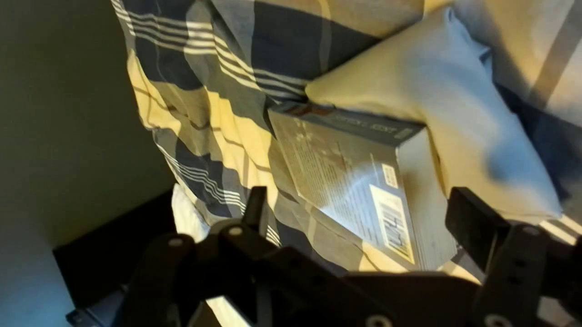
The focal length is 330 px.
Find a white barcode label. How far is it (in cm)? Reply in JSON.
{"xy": [387, 168], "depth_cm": 19.6}
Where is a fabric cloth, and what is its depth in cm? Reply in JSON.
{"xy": [421, 74], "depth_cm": 17.9}
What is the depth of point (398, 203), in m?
0.203
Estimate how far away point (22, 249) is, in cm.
195.1
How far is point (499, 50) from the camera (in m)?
0.172
